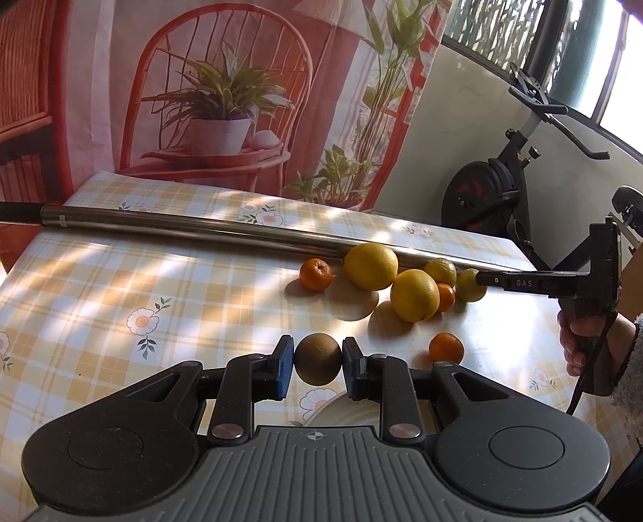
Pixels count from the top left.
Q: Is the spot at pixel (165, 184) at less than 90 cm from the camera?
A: Yes.
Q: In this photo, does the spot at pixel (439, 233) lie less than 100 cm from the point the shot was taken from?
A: Yes.
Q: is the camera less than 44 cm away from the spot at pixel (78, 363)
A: Yes.
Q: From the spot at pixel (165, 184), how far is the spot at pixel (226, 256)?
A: 20.9 cm.
